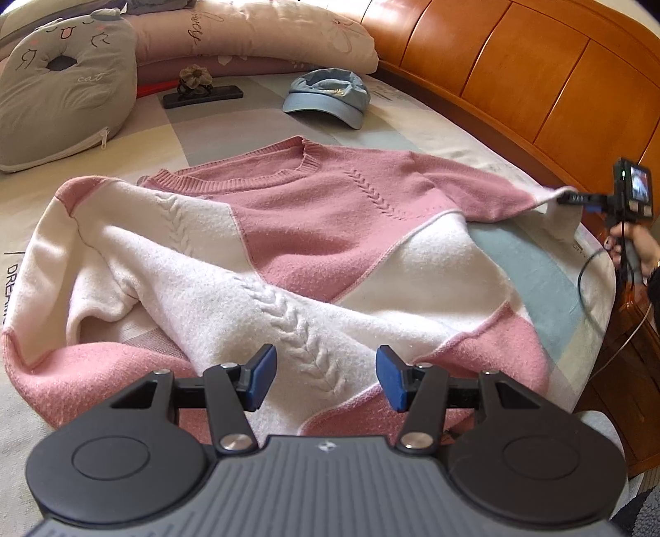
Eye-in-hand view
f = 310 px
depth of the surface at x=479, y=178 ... 46.9 cm
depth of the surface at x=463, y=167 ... 47.9 cm
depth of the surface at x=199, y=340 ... 16.4 cm
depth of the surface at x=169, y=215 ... 24.5 cm
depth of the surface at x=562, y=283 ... 35.9 cm
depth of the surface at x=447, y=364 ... 18.3 cm
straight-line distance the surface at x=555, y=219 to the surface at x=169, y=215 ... 55.7 cm
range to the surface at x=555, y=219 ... 41.2 cm
